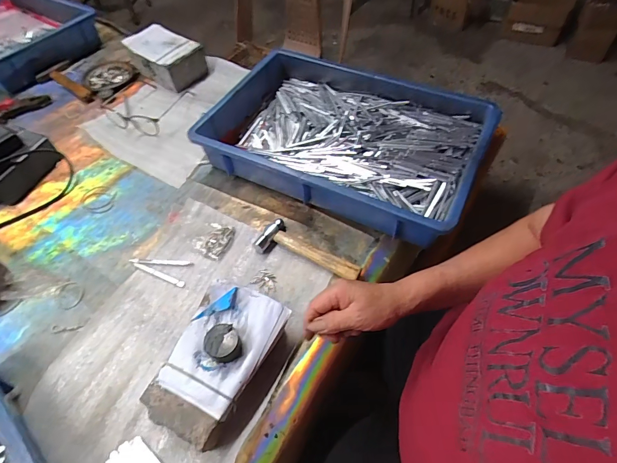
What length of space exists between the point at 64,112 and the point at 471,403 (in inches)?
33.52

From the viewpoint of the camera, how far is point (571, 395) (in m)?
0.206

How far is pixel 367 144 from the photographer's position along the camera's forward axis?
0.591m

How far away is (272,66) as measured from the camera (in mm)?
683

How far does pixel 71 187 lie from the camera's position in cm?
62.2

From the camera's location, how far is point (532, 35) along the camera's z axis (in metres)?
1.424

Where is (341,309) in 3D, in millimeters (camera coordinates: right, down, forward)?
(34, 82, 380)

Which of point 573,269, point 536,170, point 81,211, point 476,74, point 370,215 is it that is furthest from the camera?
point 476,74

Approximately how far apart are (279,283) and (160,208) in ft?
0.790

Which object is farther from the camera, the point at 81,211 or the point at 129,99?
the point at 129,99

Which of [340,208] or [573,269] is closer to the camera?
[573,269]

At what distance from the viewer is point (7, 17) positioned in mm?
908

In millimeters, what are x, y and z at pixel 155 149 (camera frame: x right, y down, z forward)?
(-279, -149, 659)

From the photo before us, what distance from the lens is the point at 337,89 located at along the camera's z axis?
26.80 inches

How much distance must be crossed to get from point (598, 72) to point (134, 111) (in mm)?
1558

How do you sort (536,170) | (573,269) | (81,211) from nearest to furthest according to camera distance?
(573,269), (81,211), (536,170)

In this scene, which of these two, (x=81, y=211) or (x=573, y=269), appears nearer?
(x=573, y=269)

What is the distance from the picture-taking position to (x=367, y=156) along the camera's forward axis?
573mm

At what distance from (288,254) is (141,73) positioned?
571 millimetres

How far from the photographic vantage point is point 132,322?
0.473 meters

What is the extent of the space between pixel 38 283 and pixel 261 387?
346mm

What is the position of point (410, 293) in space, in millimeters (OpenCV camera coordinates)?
(107, 65, 382)

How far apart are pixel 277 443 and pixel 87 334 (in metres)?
0.276
